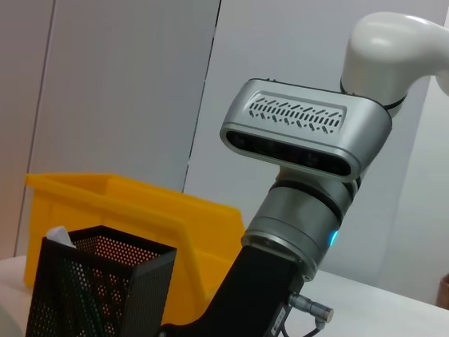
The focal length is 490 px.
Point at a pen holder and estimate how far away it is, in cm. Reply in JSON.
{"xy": [100, 295], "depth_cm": 32.6}
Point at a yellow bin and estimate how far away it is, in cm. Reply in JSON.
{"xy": [204, 229], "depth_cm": 56.7}
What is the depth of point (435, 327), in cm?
67.8
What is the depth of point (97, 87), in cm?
66.2
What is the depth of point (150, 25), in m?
0.74
